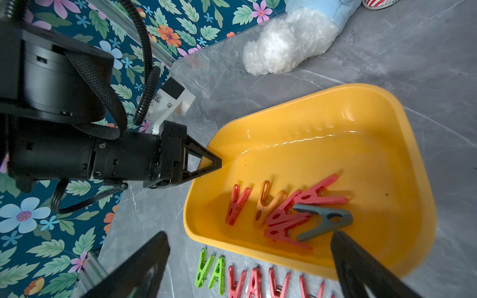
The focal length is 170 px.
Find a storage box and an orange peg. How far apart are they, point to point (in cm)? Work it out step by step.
Storage box: pixel (322, 160), depth ≈ 24.4 cm
Orange peg: pixel (265, 203), depth ≈ 26.8 cm
Gap across the image ≈ 10.3 cm
Depth gap = 26.8 − 24.4 = 2.4 cm
Straight-line distance = √(gap across the image² + depth gap²) = √(10.3² + 2.4²) = 10.6 cm
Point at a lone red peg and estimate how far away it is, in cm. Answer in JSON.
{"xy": [236, 206], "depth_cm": 28.4}
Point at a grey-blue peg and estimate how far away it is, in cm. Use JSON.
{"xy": [325, 219], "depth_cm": 20.8}
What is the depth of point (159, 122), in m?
0.218
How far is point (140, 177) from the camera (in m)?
0.183
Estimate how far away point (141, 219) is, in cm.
46.4
